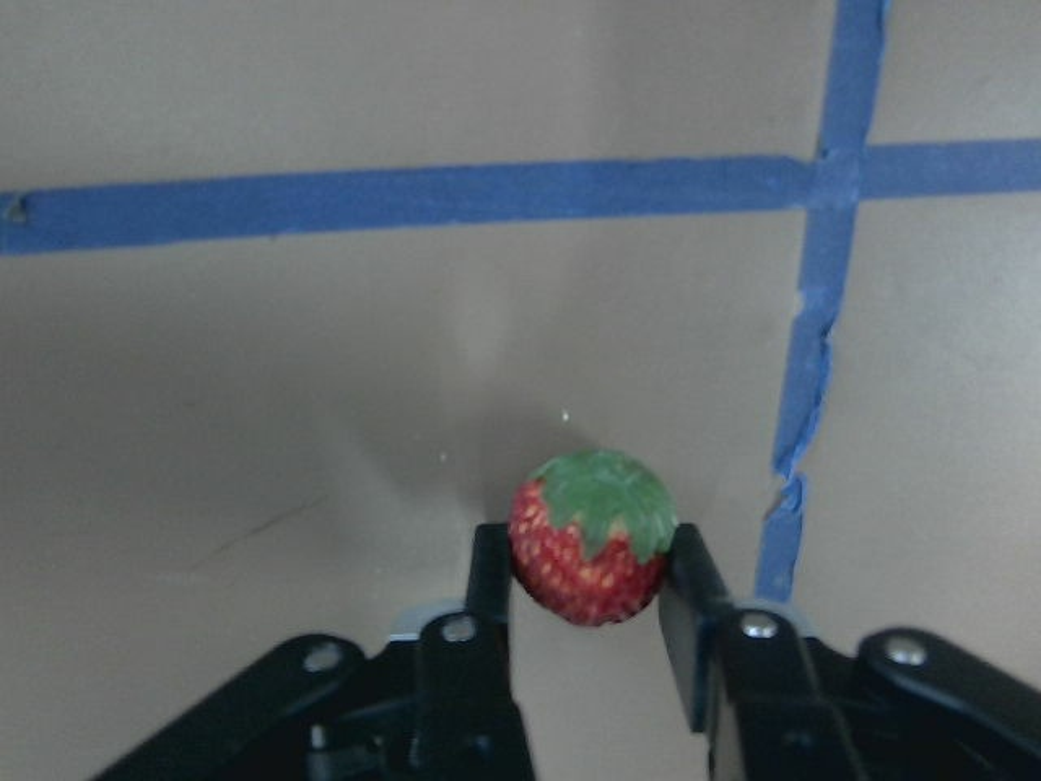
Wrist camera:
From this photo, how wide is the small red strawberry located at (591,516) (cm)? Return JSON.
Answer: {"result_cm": 3.0}
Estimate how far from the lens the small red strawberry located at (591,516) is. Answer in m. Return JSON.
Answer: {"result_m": 0.139}
